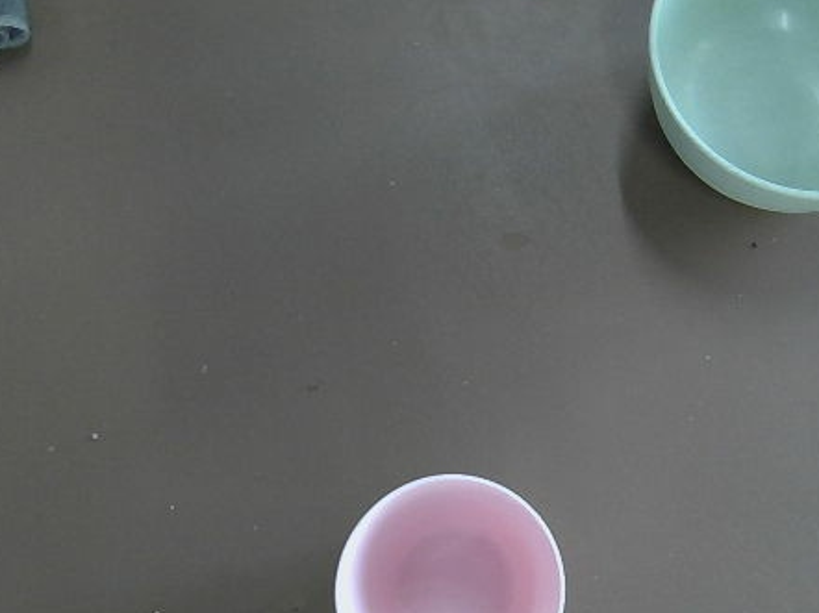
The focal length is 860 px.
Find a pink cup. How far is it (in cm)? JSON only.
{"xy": [451, 575], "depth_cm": 36.6}
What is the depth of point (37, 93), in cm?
39.7
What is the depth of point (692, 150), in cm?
35.2
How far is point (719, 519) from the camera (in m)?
0.375
